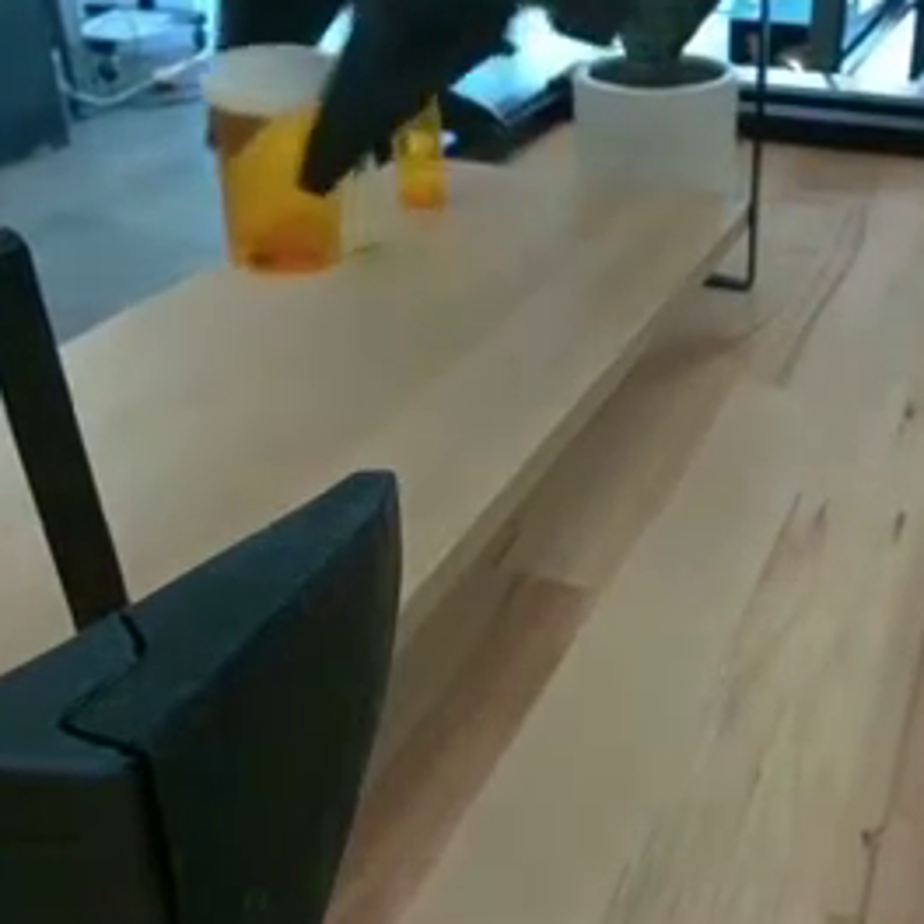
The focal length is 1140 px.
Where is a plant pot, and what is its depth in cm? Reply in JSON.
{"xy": [659, 134], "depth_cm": 62.2}
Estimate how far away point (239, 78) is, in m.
0.353
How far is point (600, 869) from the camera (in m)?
0.273
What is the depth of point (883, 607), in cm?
35.5
